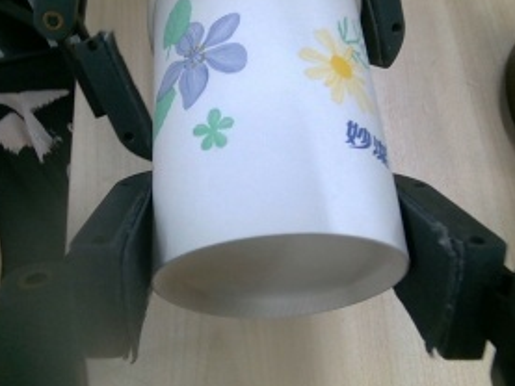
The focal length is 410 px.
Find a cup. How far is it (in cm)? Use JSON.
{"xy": [266, 140], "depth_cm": 6.4}
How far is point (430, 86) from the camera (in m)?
0.183
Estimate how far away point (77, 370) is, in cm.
4.7
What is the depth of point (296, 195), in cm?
6.1
